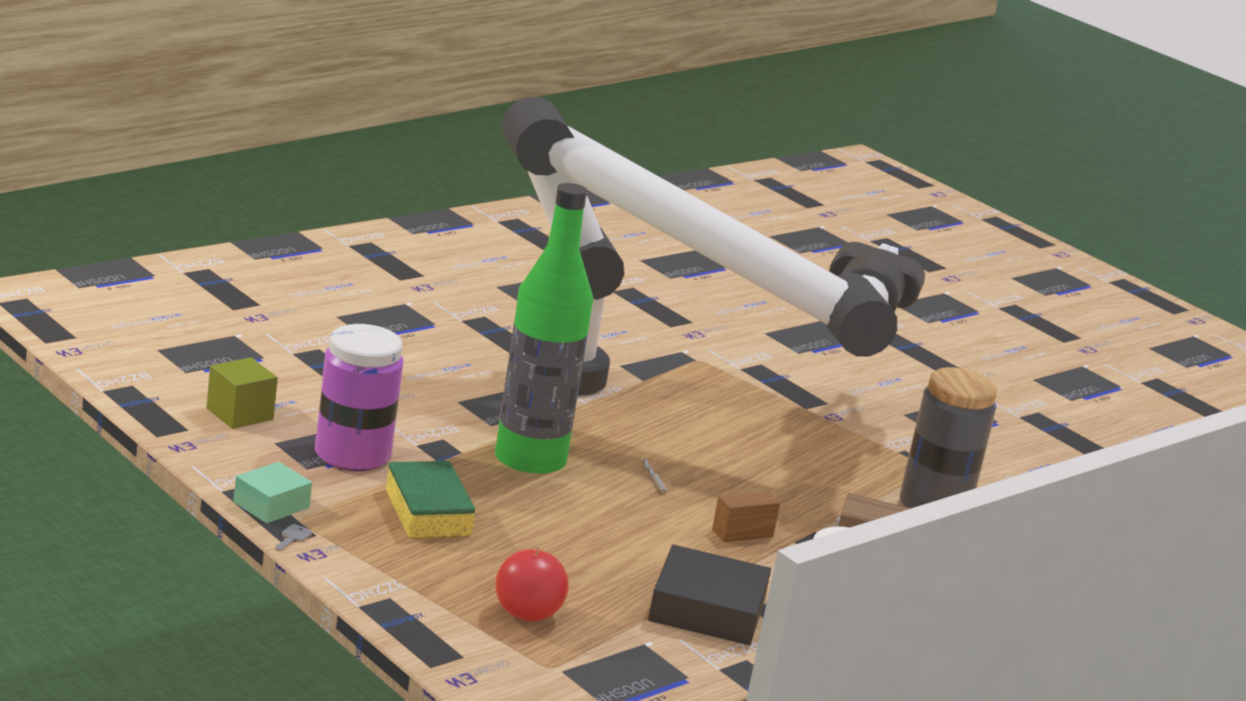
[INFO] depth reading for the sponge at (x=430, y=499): 2.2 metres
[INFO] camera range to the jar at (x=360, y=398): 2.2 metres
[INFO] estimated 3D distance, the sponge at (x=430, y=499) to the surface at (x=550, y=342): 0.2 metres
